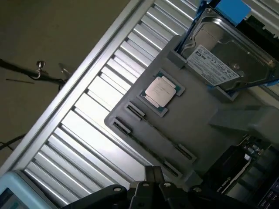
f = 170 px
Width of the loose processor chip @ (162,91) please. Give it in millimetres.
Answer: 42 millimetres.
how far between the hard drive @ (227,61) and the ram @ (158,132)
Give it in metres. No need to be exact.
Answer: 0.15 metres.
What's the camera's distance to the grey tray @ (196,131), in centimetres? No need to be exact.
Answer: 30 centimetres.
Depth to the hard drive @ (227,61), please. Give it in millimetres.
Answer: 197 millimetres.
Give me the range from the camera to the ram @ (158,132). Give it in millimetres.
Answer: 289 millimetres.
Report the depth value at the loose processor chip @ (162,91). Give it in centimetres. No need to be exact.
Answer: 29 centimetres.
